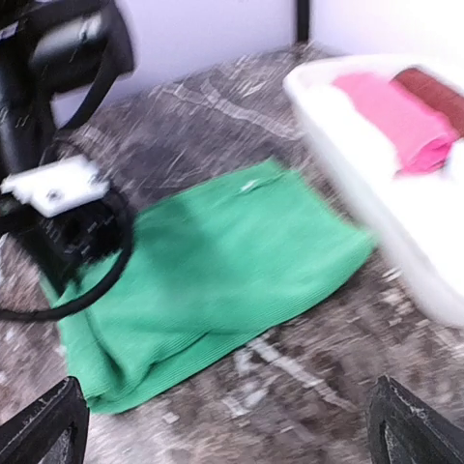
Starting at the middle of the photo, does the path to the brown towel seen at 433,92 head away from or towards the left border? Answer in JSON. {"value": "away from"}
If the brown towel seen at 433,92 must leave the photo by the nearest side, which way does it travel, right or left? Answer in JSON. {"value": "right"}
